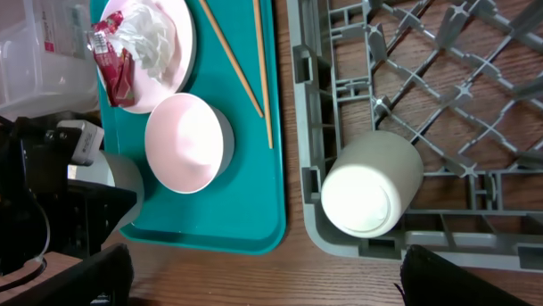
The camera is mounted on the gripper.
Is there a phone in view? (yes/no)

No.

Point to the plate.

[166, 79]

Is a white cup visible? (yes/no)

Yes.

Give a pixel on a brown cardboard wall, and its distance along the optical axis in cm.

There isn't a brown cardboard wall in this view.

